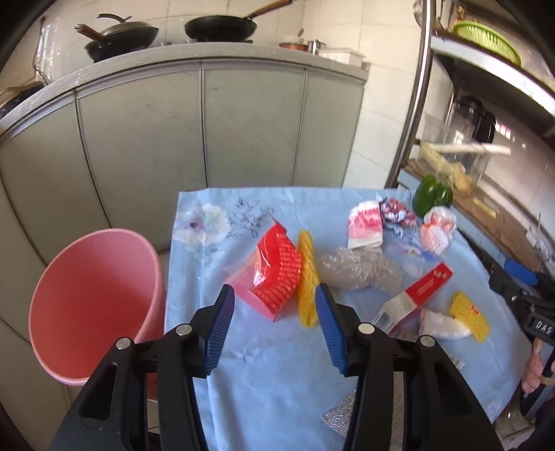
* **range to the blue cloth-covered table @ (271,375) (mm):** 152
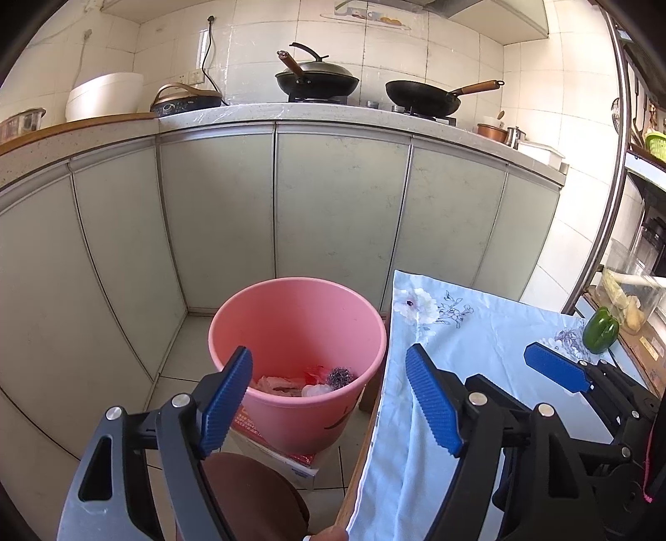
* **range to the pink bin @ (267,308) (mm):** 399
